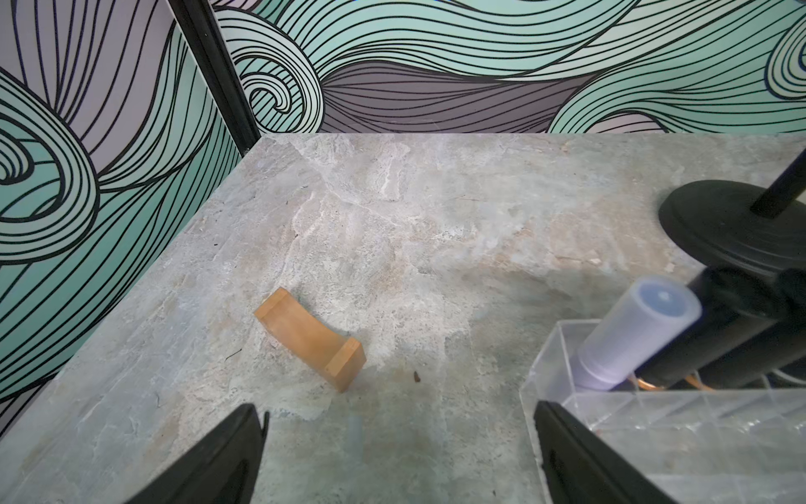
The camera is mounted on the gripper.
I want to know how far the wooden block at (331, 352) is from the camera. In centimetres, please.
17.9 centimeters.
I want to know how far the organizer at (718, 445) is from the camera. In centimetres, please.
14.8 centimeters.
Lateral offset, tool tip to the wooden block at (331, 352)? In centimetres, please.
Left: 4.2 centimeters.
sideways offset the organizer vs gripper
In centimetres, please.
Right: 16.9 centimeters.
Which vertical adjustment, up or down in the camera picture, aims the jaws straight at the organizer?
Down.
